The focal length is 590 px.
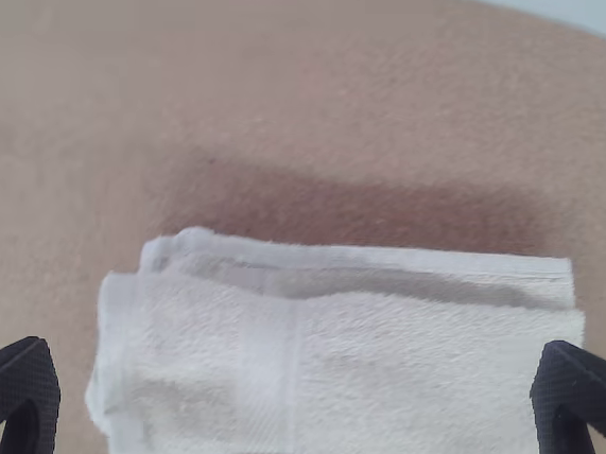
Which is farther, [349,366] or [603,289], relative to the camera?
[603,289]

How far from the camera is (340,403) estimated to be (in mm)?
227

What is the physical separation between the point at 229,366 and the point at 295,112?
0.415 ft

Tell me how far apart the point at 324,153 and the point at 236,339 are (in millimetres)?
102

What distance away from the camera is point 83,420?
0.28m

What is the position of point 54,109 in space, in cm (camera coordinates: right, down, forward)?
(-13.9, -6.6, 29.6)

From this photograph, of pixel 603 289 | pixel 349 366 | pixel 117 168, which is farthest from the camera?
pixel 117 168

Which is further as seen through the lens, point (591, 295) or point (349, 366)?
point (591, 295)

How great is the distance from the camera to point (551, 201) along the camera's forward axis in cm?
26.7

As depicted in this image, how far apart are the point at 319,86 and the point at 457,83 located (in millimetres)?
69

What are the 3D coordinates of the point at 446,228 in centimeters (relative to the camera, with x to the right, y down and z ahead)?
(6.8, 0.1, 27.3)

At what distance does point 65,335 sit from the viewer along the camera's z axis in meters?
0.29

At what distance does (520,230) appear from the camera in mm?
269

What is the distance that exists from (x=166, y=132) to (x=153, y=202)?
36 millimetres

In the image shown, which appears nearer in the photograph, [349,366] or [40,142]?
[349,366]

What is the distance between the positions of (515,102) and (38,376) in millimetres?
252

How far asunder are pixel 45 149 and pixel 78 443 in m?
0.17

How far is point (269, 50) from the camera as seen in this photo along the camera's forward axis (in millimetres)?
284

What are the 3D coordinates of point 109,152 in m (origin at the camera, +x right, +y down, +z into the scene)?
(-0.101, -0.039, 0.291)

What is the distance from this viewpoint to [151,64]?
29.0 cm

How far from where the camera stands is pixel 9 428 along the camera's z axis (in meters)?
0.09

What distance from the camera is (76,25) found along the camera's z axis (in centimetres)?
29.6

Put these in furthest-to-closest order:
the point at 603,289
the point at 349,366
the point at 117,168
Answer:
the point at 117,168 > the point at 603,289 > the point at 349,366
